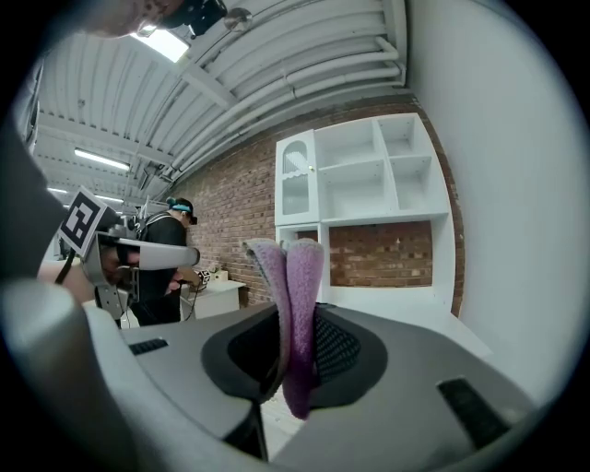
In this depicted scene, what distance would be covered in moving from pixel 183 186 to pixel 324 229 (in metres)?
3.05

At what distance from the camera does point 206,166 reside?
1991 millimetres

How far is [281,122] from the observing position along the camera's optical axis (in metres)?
1.37

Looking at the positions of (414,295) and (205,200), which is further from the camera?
(205,200)

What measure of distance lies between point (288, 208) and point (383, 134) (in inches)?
33.89

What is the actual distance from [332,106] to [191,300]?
2.19m

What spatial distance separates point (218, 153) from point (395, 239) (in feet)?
8.28

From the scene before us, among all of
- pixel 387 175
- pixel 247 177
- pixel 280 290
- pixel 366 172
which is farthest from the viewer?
pixel 247 177

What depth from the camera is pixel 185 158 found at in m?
1.82

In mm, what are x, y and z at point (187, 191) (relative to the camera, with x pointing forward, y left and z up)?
(2224, 2076, 826)

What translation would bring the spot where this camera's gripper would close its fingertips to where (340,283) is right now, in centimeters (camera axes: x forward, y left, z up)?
(89.4, -35.2, -32.4)

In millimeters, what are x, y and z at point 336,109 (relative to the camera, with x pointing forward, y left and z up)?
(1088, -417, 1257)

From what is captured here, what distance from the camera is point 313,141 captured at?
81.1 cm

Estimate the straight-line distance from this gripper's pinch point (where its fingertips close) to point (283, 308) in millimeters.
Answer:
21

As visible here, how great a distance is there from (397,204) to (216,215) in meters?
1.94

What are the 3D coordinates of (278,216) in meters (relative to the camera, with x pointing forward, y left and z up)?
(0.891, 0.107, 0.116)

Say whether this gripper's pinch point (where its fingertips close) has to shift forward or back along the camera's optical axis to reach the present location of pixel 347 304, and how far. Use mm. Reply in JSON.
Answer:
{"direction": "forward", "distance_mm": 757}

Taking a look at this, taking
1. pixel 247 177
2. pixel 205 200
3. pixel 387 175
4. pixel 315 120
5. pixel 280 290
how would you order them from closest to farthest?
1. pixel 280 290
2. pixel 387 175
3. pixel 315 120
4. pixel 247 177
5. pixel 205 200

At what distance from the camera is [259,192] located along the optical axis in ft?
4.59

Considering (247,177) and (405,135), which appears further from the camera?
(247,177)

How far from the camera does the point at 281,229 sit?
2.918ft

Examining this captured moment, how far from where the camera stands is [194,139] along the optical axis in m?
1.48

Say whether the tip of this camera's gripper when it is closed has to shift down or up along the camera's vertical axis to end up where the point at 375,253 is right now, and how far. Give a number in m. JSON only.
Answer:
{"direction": "down", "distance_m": 0.089}

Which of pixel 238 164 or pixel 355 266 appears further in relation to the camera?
pixel 238 164

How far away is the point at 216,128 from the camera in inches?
53.42

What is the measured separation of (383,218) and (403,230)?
0.31m

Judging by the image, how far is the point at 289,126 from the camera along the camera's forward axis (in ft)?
4.31
